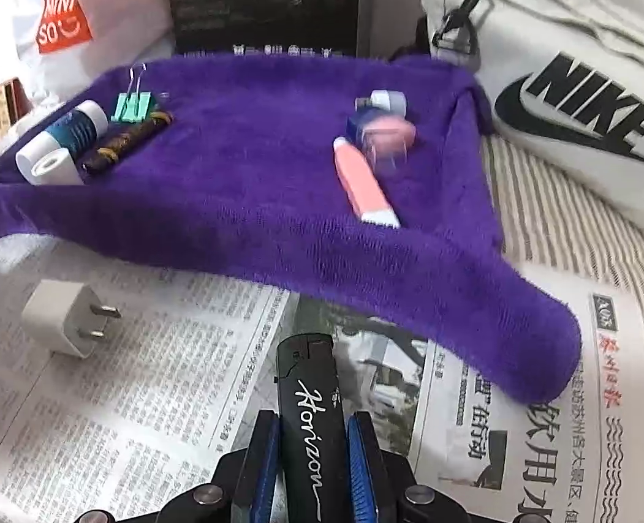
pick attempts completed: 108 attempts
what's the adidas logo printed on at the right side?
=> it's actually a nike logo, and it's on a white bag.
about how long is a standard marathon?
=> about 42.2 km
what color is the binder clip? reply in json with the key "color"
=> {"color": "mint green"}
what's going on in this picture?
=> a gripper holds a black object over newspaper, in front of a raised-edge cloth with small items on it and a white plug lying nearby.
What is the true 3D distance from the purple towel seen at column 244, row 168 to the spot at column 324, row 49? Use millimetres. No need to be exact.
=> 219 mm
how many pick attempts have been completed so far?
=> 108 pick attempts have been completed.
Which would the camera see as farther away: the spot at column 475, row 162 or the spot at column 324, row 49?
=> the spot at column 324, row 49
Depth comparison between the spot at column 482, row 354 and the spot at column 337, row 451: which is farther?
=> the spot at column 482, row 354
How far into the scene is the purple towel seen at column 244, row 168, counting from the camera? Use millimetres. No need to be exact.
=> 218 mm
